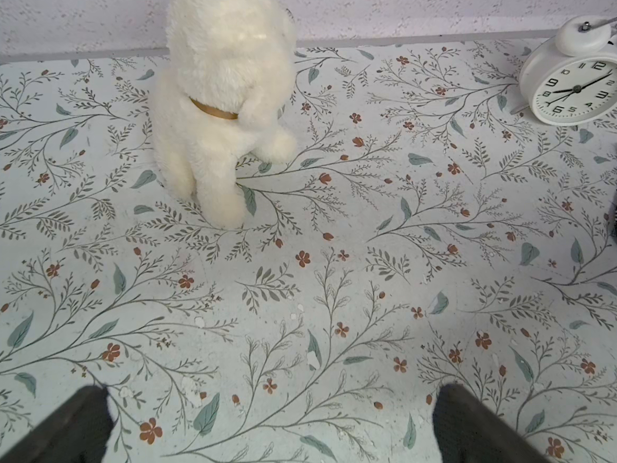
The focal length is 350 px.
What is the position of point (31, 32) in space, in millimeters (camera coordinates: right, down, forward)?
(-392, -263, 451)

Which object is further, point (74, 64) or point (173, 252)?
point (74, 64)

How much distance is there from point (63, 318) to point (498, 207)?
0.493 metres

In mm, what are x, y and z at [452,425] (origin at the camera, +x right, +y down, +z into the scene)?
(35, 45, 95)

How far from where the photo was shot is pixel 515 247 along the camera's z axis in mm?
430

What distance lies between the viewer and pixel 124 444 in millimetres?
300

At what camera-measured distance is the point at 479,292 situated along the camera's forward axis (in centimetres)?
40.0

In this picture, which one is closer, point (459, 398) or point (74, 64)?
point (459, 398)

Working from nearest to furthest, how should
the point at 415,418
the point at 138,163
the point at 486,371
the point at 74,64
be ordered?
the point at 415,418, the point at 486,371, the point at 138,163, the point at 74,64

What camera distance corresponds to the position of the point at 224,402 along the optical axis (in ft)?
1.063

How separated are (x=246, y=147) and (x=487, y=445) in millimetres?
302

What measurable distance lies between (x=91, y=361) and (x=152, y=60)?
0.379 meters

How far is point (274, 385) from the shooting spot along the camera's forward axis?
336mm

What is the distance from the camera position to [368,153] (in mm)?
459

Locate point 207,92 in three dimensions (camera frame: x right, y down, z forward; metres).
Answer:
(-0.083, -0.106, 0.276)

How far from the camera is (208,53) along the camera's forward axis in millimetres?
248

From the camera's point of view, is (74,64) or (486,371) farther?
(74,64)

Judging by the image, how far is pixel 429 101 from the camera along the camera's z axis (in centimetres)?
51.1

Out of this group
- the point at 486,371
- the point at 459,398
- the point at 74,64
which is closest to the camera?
the point at 459,398

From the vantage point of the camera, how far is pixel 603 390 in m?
0.377

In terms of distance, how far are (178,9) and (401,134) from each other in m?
0.322

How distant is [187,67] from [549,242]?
43.5 cm

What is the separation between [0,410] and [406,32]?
687 millimetres
